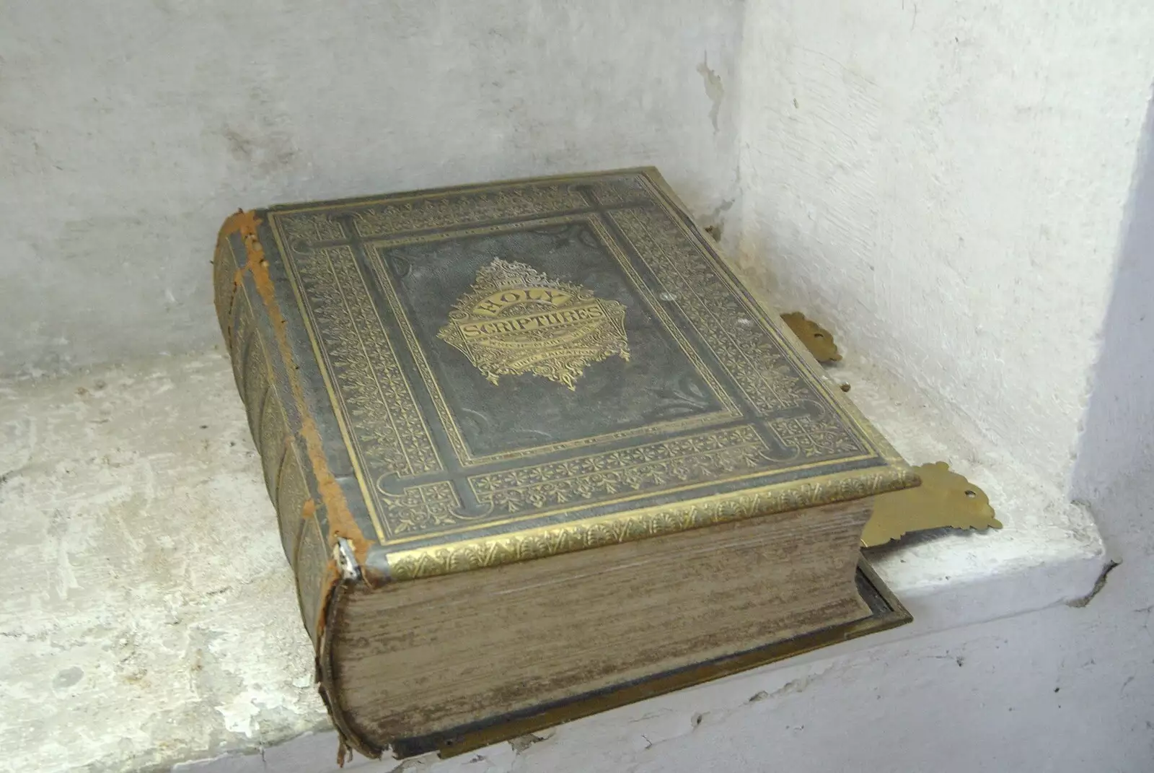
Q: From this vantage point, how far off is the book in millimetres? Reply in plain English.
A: The estimated depth of the book from the camera is 773 mm.
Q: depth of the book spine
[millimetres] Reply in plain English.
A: The book spine is at a depth of 823 mm.
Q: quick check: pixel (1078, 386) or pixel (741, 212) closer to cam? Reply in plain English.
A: Of pixel (1078, 386) and pixel (741, 212), the shallower in depth is pixel (1078, 386).
